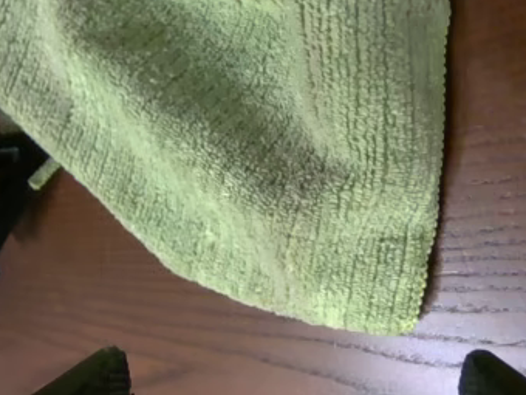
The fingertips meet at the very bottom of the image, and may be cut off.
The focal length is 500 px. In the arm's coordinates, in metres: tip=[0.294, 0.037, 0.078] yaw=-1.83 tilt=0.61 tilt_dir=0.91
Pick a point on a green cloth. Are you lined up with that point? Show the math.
Green cloth: at (211, 59)
Where the gripper would land if it went straight down: (431, 267)
Error right in the picture ≈ -0.092 m
Error up in the picture ≈ 0.069 m
Picture right, in the arm's axes = (cos(yaw), sin(yaw)) = (cos(-1.83), sin(-1.83)) = (-0.256, -0.967)
Picture up, in the arm's axes = (-sin(yaw), cos(yaw)) = (0.967, -0.256)
Move = error right × picture right + error up × picture up = -0.092 × (-0.256, -0.967) + 0.069 × (0.967, -0.256) = (0.090, 0.071) m
Goal = tip + move = (0.294, 0.037) + (0.090, 0.071) = (0.384, 0.108) m
Length of the move = √(0.090² + 0.071²) = 0.115 m
Lined up (within 0.02 m)? 0.115 ≥ 0.02, so no
